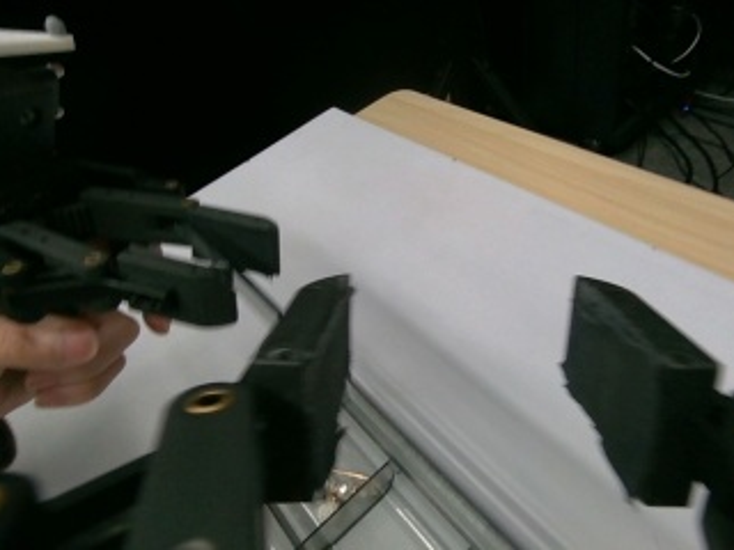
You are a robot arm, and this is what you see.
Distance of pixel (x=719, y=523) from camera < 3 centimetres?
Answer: no
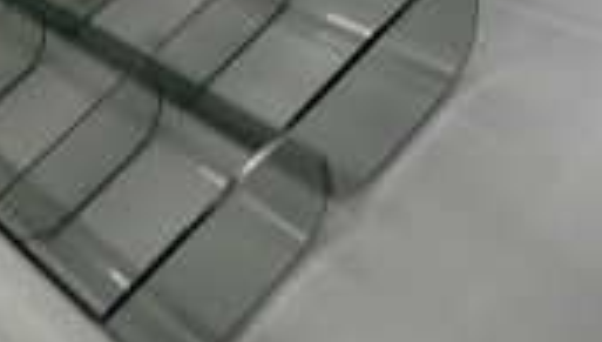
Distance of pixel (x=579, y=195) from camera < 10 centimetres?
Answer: no
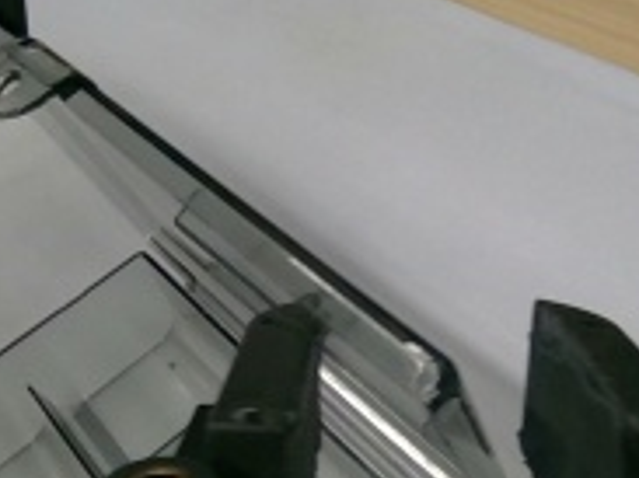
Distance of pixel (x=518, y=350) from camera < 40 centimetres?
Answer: yes
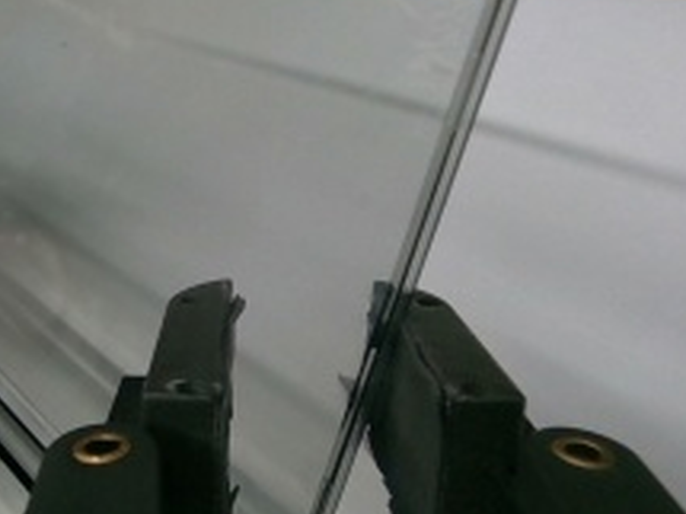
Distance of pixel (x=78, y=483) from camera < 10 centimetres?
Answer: yes
